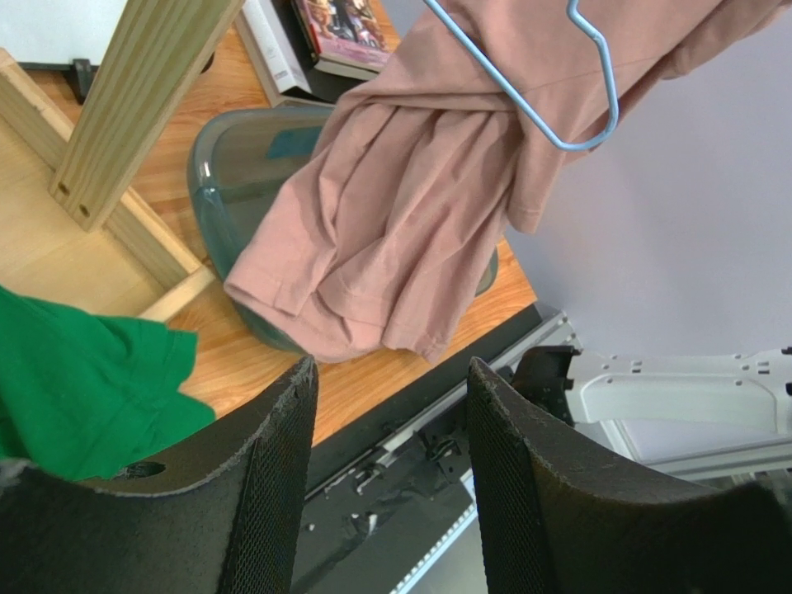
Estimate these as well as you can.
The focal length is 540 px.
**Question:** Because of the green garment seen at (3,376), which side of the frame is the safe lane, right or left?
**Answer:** Right.

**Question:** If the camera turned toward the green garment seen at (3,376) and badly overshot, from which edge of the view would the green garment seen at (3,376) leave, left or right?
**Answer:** Right.

